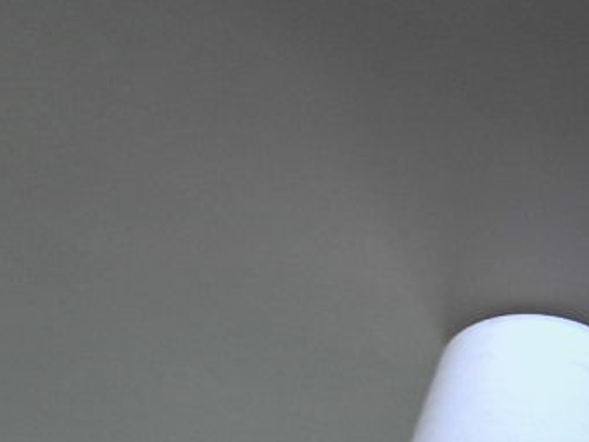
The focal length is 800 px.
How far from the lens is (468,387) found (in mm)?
186

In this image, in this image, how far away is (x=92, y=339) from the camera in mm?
272

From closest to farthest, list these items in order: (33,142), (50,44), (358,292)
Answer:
(50,44) < (33,142) < (358,292)

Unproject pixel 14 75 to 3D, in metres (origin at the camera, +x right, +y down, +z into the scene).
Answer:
(-0.058, -0.030, 0.177)

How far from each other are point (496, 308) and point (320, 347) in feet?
0.201

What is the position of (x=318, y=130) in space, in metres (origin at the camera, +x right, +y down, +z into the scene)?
(0.005, -0.019, 0.170)

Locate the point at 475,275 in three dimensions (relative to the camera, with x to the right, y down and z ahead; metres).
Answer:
(0.046, 0.014, 0.199)

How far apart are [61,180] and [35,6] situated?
53 millimetres

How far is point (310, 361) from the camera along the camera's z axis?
25.6cm

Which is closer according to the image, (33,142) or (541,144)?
(541,144)

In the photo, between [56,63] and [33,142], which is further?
[33,142]

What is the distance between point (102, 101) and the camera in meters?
0.177

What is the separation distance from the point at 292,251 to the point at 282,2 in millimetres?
77

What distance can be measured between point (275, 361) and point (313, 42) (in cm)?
13.5

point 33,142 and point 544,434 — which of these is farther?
point 33,142

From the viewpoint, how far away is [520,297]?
0.203 metres

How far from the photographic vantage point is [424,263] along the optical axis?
0.200 metres

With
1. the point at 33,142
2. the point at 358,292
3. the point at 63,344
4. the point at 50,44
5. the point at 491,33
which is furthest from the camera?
the point at 63,344

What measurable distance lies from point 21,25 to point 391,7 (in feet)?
0.239

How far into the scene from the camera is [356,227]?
0.636 feet

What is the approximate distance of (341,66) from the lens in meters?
0.155

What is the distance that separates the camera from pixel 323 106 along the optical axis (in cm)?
16.4

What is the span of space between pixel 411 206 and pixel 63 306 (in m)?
0.126
